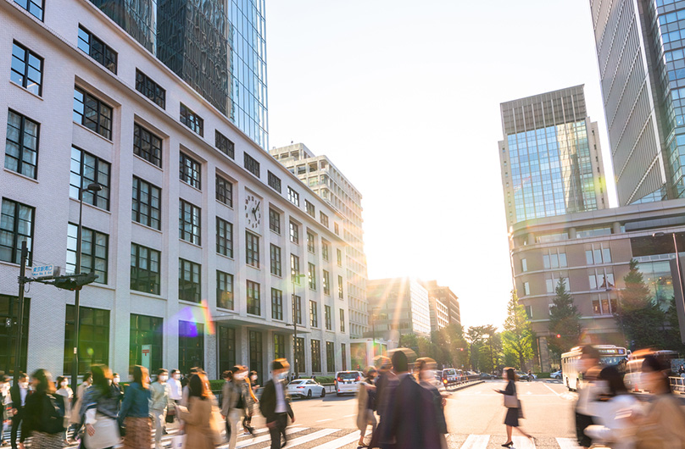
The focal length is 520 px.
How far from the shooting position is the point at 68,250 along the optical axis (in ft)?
82.9

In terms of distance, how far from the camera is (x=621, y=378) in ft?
21.2

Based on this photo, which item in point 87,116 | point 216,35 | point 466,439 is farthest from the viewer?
point 216,35

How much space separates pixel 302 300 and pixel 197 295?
19547mm

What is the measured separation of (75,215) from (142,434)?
22.0 metres

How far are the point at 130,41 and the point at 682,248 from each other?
80519 millimetres

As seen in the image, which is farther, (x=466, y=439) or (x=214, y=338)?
(x=214, y=338)

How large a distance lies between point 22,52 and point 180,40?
17.0 m

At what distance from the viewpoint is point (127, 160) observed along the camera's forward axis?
30356 millimetres

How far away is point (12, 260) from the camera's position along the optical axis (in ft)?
71.6

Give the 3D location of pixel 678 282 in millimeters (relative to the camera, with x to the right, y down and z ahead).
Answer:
(29912, 5587, 51322)

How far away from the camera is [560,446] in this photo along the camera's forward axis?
12.1 metres

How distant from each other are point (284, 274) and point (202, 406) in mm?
43900

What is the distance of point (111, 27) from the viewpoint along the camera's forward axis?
31073 mm

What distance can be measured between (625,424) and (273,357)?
143 ft

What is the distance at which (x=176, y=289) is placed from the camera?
32.9 metres

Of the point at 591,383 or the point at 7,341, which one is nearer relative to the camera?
the point at 591,383

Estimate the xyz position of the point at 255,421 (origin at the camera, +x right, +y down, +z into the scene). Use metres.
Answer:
(-3.43, 7.70, 19.20)

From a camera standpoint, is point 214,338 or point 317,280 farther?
point 317,280

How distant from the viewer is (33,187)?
2352 cm

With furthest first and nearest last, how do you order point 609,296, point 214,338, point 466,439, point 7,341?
point 609,296 > point 214,338 > point 7,341 > point 466,439

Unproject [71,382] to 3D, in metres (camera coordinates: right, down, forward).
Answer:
(-11.63, 6.75, 20.17)

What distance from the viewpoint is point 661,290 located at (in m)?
77.9
